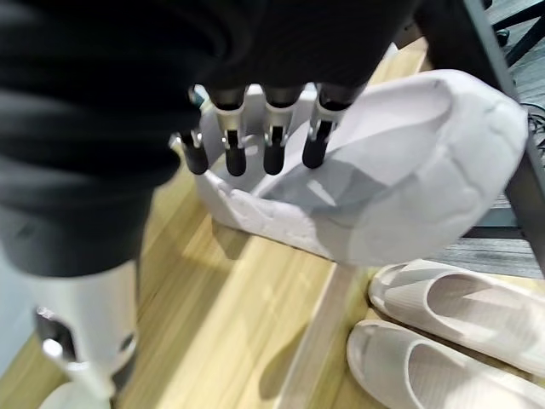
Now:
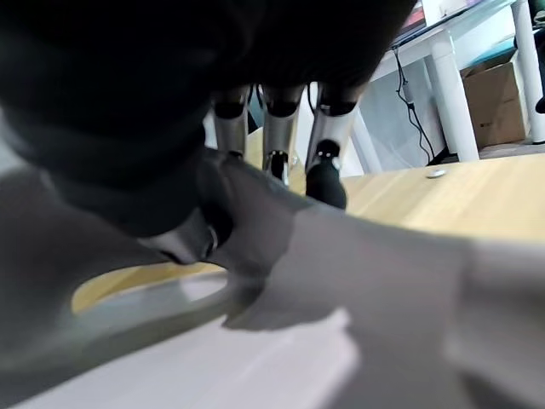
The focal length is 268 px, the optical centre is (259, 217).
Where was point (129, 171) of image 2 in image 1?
on the gripper
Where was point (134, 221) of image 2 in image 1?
on the gripper
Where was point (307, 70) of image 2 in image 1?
on the gripper
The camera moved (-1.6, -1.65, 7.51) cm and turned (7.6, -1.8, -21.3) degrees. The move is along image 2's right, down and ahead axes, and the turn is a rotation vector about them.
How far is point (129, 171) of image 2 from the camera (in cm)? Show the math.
Match in image 1: it moves with the camera, so can't triangulate
Depth by eye ~ 6.1 cm
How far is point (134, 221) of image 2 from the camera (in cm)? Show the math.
Match in image 1: it moves with the camera, so can't triangulate
Depth by eye ~ 7.4 cm
